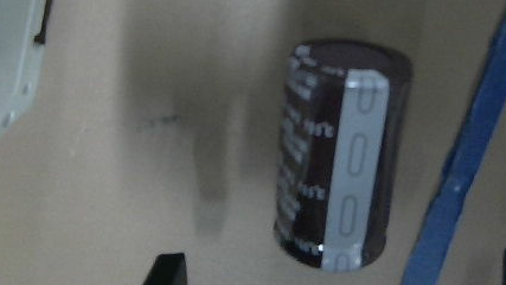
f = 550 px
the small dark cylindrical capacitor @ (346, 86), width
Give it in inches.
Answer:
1.1 inches
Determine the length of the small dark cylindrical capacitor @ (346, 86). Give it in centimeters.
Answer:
5.6 centimeters
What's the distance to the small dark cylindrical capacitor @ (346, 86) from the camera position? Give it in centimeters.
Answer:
11.9 centimeters
